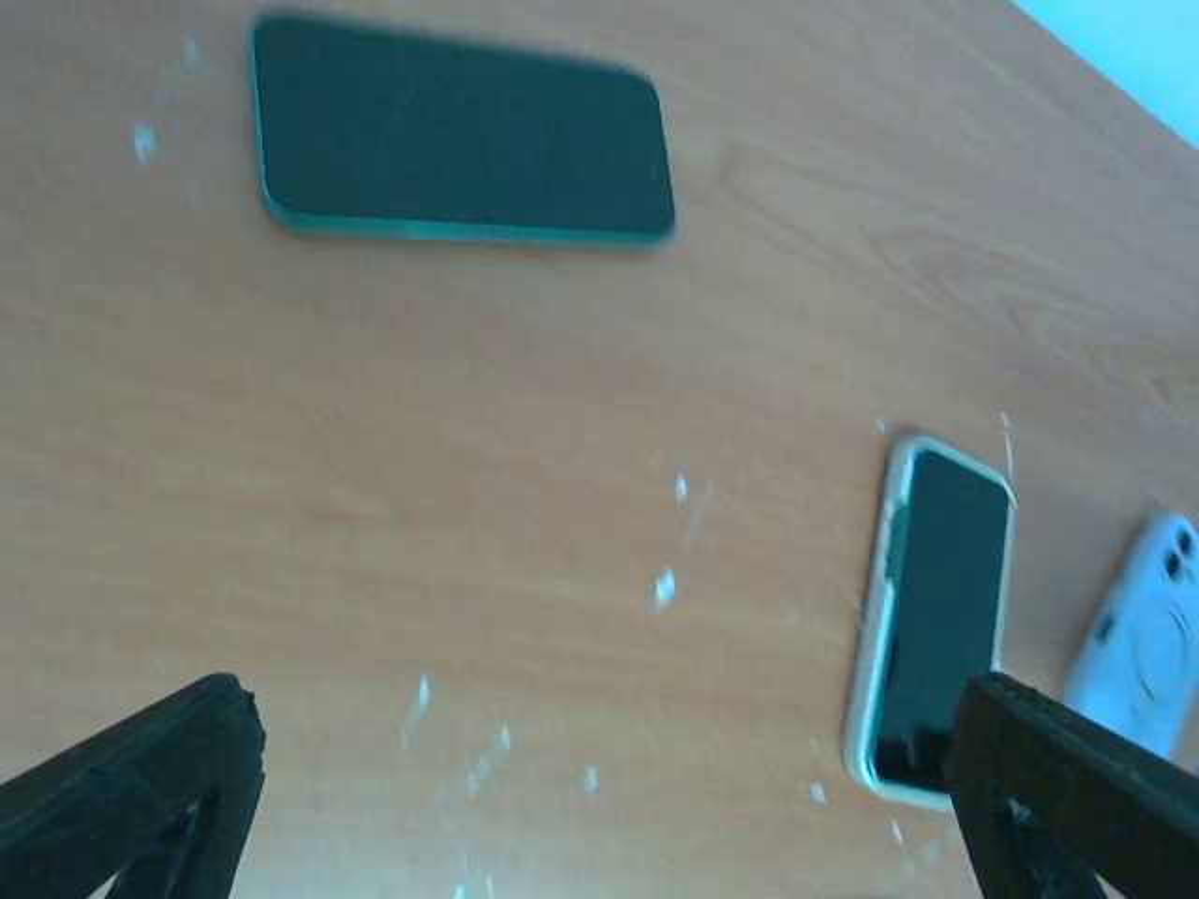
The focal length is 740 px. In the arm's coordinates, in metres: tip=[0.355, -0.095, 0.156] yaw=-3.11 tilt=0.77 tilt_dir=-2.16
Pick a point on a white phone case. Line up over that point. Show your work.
White phone case: pixel (1134, 675)
Spot straight below the gripper: (371, 641)
Error right in the picture ≈ 0.387 m
Error up in the picture ≈ -0.034 m
Picture right, in the arm's axes = (cos(yaw), sin(yaw)) = (cos(-3.11), sin(-3.11)) = (-1.000, -0.032)
Picture up, in the arm's axes = (-sin(yaw), cos(yaw)) = (0.032, -1.000)
Move = error right * picture right + error up * picture up = 0.387 * (-1.000, -0.032) + (-0.034) * (0.032, -1.000) = (-0.388, 0.022) m
Target = tip + move = (0.355, -0.095) + (-0.388, 0.022) = (-0.033, -0.073) m
Distance to move = sqrt((-0.388)^2 + 0.022^2) = 0.389 m
Lined up before moving (within 0.02 m)? 0.389 >= 0.02, so no
